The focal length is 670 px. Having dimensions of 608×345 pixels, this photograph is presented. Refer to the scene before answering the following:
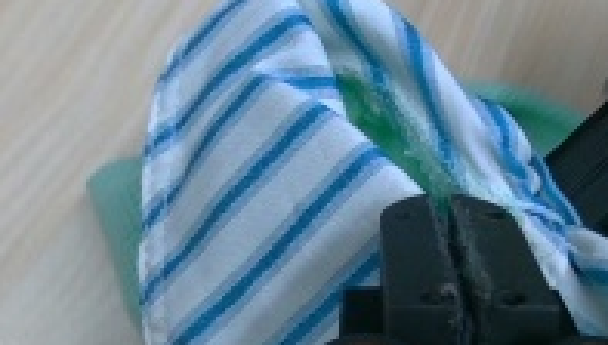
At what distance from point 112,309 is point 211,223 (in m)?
0.071

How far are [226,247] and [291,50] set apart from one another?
0.037m

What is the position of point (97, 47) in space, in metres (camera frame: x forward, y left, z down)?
(0.227, 0.066, -0.040)

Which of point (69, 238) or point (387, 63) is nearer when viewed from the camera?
point (387, 63)

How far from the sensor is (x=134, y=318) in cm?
18.0

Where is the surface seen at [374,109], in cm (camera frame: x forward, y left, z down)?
(12.1, -1.3, -1.1)

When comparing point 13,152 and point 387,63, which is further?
point 13,152

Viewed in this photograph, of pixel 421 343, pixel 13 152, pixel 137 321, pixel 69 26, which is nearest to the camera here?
pixel 421 343

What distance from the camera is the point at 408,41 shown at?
4.57 inches

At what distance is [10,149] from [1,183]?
0.038 ft

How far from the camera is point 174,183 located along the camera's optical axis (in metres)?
0.141

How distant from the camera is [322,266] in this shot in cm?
10.5

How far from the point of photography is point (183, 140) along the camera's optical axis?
0.464 ft

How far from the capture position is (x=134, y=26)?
0.233 meters

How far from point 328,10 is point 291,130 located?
0.088ft

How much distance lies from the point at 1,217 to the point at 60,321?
0.120ft

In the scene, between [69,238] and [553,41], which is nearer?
[69,238]

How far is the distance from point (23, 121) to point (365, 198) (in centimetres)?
14.5

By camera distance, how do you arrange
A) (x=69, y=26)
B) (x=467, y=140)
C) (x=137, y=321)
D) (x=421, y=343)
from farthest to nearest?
(x=69, y=26)
(x=137, y=321)
(x=467, y=140)
(x=421, y=343)

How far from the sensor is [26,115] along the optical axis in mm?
213

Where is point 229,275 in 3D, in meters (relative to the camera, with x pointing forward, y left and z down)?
(0.117, 0.012, 0.018)

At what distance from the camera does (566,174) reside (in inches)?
5.73

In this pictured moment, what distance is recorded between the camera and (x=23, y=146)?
20.7 centimetres
